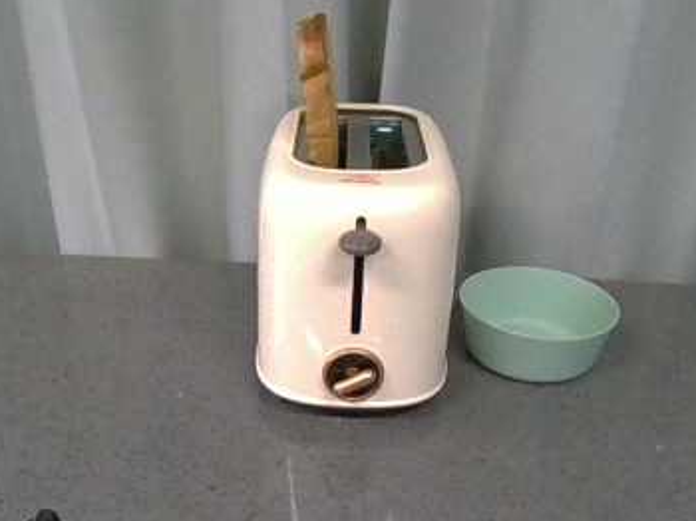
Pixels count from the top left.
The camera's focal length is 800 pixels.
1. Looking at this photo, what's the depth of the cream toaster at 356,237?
about 46.4 cm
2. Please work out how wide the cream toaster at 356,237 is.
about 12.3 cm
